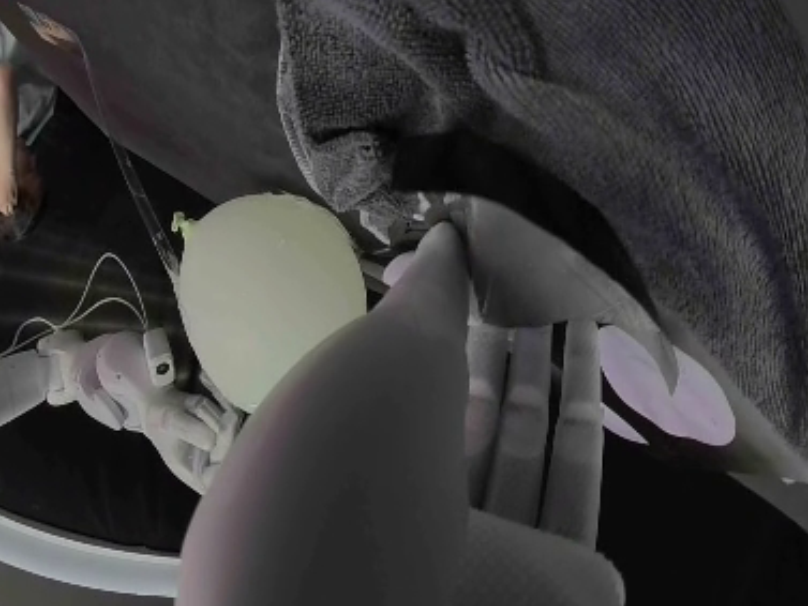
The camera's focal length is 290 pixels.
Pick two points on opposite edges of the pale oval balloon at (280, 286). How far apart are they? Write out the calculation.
True size: about 14.6 cm
Opposite edges: (187, 331), (354, 252)
Apparent size = sqrt((354 - 187)^2 + (331 - 252)^2) = 185 px
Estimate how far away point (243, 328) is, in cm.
20.2
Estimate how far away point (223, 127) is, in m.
0.17
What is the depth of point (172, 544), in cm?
125.5
